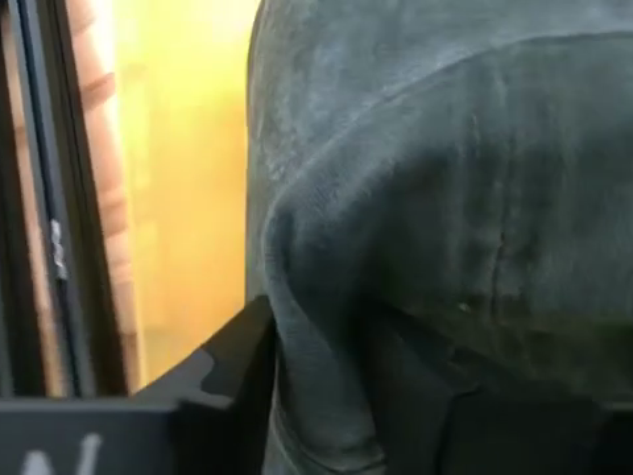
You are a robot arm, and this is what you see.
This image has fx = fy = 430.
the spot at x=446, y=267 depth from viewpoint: 0.094 m
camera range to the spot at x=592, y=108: 0.081 m
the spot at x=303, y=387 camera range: 0.092 m
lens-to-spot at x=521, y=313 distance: 0.095 m
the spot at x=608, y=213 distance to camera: 0.087 m
